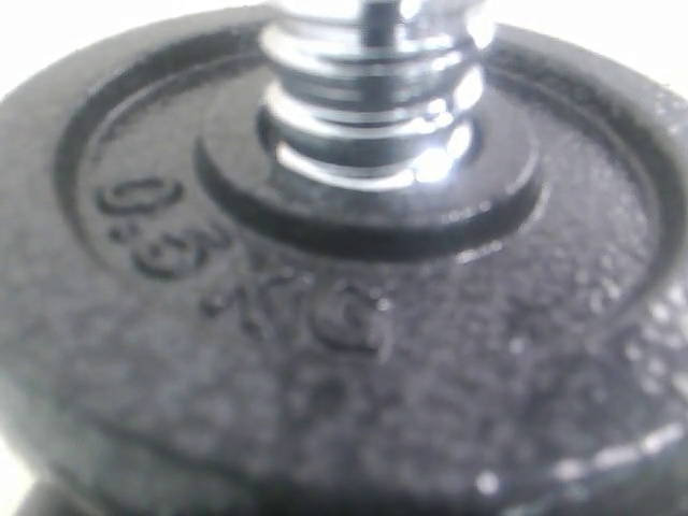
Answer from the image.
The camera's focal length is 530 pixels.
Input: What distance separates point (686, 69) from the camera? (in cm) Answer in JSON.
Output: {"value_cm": 18.7}
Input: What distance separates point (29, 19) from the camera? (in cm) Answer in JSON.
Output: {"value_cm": 22.5}
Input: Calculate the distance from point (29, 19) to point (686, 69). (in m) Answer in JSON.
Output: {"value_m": 0.257}
